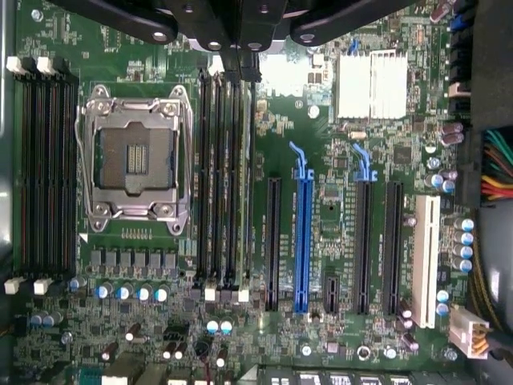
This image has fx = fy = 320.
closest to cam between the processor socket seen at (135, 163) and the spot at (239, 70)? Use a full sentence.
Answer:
From the camera's viewpoint, the closer of the processor socket seen at (135, 163) and the spot at (239, 70) is the spot at (239, 70).
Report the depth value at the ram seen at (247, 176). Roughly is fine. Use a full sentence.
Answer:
From where the picture was taken, the ram seen at (247, 176) is about 22 cm away.
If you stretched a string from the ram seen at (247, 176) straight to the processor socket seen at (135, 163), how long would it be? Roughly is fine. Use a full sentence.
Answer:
Between the ram seen at (247, 176) and the processor socket seen at (135, 163), the distance is 8 cm.
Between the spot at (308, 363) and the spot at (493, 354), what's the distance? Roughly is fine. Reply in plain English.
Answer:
Straight-line distance, the spot at (308, 363) to the spot at (493, 354): 12 cm.
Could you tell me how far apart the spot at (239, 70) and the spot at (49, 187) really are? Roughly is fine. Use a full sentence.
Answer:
The distance of the spot at (239, 70) from the spot at (49, 187) is about 18 cm.
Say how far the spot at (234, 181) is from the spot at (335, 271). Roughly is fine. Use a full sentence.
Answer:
The 3D distance between the spot at (234, 181) and the spot at (335, 271) comes to 9 cm.
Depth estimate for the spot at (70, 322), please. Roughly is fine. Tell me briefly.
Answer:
The spot at (70, 322) sits 23 cm from the camera.
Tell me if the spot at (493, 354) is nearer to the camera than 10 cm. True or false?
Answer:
False.
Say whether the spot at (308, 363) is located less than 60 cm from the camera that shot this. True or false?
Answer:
True.
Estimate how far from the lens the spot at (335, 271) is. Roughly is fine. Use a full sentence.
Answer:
The range from the camera to the spot at (335, 271) is 22 cm.
